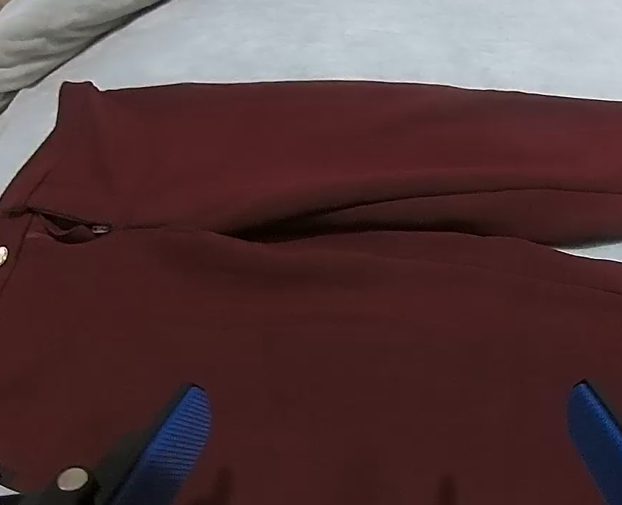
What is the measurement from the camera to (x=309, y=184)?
0.281 meters

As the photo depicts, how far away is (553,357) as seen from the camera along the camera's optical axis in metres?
0.206

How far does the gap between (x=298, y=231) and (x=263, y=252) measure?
26 mm

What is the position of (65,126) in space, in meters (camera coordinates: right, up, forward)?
(-0.234, 0.114, 0.360)

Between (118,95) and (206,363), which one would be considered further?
(118,95)

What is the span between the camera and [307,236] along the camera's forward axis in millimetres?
275

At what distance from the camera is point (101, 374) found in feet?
0.798

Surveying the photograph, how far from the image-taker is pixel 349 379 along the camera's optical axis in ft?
0.731

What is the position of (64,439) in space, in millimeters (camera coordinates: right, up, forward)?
(-154, -109, 224)

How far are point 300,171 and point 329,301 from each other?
0.098 meters

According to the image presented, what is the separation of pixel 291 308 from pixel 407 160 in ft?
0.433

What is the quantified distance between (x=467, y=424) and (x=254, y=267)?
0.147 metres

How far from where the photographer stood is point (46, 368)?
250 millimetres

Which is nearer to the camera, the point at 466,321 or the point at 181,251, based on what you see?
the point at 466,321

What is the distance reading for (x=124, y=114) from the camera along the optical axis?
1.182 feet

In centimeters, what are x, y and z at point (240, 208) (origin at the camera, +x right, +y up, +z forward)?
(-4.5, 2.7, 27.7)

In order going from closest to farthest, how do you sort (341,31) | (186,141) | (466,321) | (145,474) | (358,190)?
(145,474)
(466,321)
(358,190)
(186,141)
(341,31)

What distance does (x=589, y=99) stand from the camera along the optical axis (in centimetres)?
32.3

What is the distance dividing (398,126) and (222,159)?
0.436ft

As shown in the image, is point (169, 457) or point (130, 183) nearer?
point (169, 457)

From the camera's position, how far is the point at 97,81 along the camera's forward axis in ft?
1.520

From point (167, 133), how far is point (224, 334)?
184 millimetres

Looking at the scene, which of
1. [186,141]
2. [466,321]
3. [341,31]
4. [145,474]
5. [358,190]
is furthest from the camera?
[341,31]
